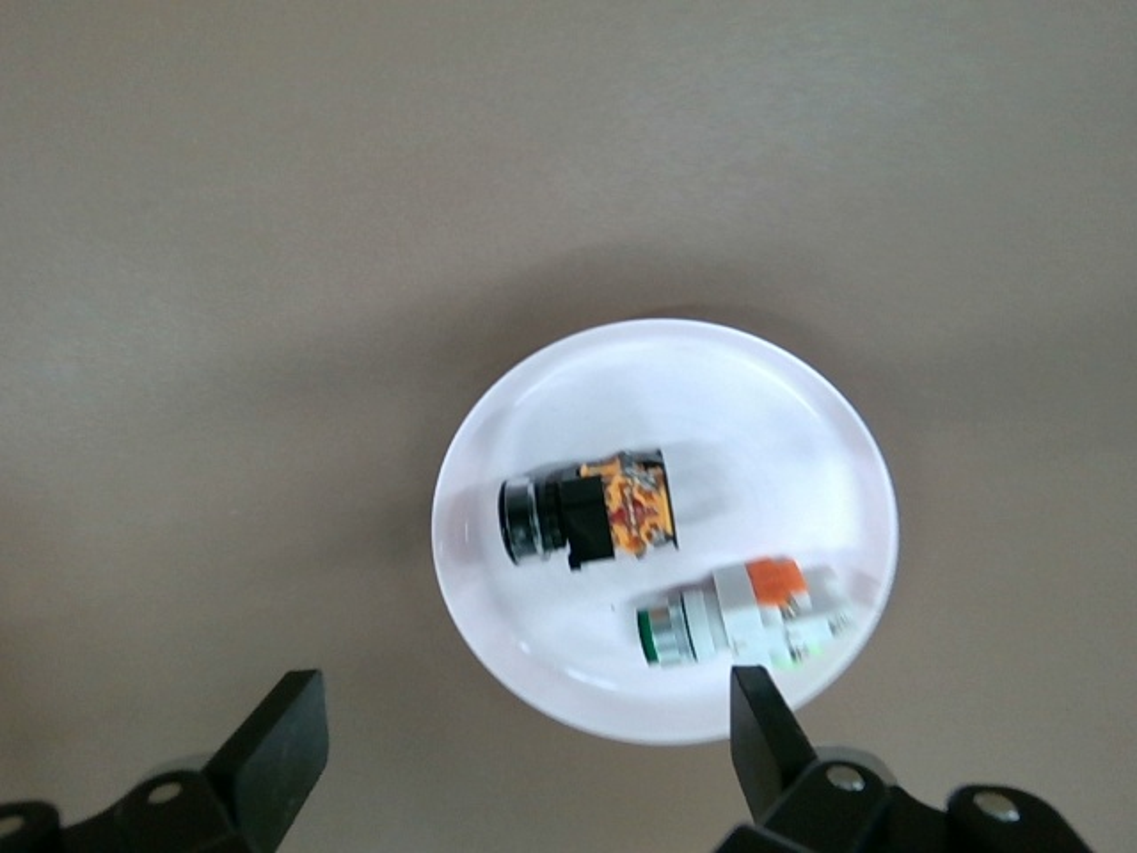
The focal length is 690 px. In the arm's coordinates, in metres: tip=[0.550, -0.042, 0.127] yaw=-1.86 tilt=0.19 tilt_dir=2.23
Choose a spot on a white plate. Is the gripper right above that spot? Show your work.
White plate: pixel (775, 466)
Where the gripper would land: (571, 514)
Offset right in the image ≈ 0.080 m
Offset up in the image ≈ 0.012 m
Image right, in the arm's axes = (cos(yaw), sin(yaw)) = (cos(-1.86), sin(-1.86)) = (-0.285, -0.958)
Image up, in the arm's axes = (-sin(yaw), cos(yaw)) = (0.958, -0.285)
Move = offset right × image right + offset up × image up = 0.080 × (-0.285, -0.958) + 0.012 × (0.958, -0.285) = (-0.011, -0.080) m
Target = tip + move = (0.550, -0.042) + (-0.011, -0.080) = (0.539, -0.122) m
Length of the move = √((-0.011)² + (-0.080)²) = 0.081 m
Lined up (within 0.02 m)? 0.081 ≥ 0.02, so no
